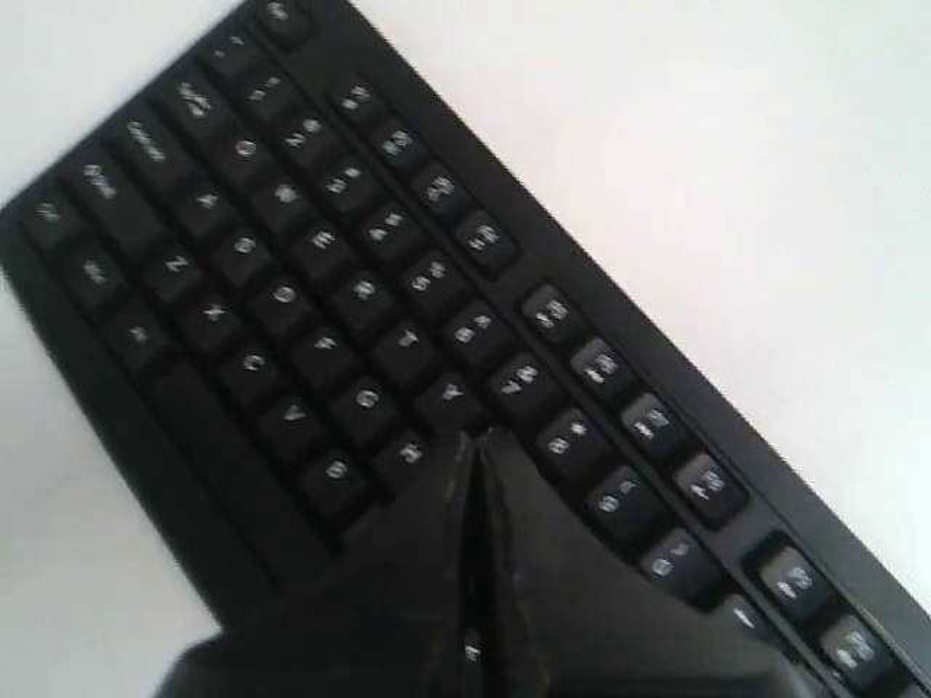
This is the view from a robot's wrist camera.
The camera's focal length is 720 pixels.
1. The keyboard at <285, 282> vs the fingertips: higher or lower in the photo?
Higher.
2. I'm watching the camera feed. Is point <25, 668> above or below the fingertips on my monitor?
Below.
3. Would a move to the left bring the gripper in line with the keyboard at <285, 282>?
Yes.
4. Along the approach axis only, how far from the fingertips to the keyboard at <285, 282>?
0.097 m.
